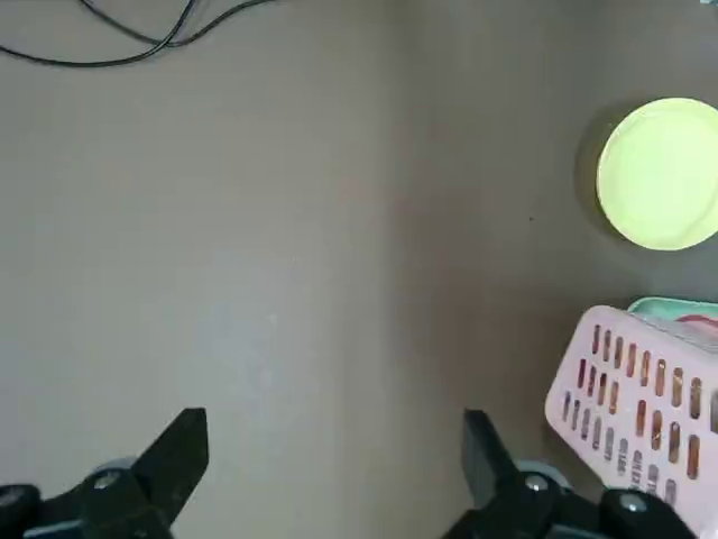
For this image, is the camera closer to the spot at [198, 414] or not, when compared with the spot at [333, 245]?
yes
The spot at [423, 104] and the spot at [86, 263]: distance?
about 46.9cm
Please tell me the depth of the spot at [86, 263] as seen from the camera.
about 54.9cm
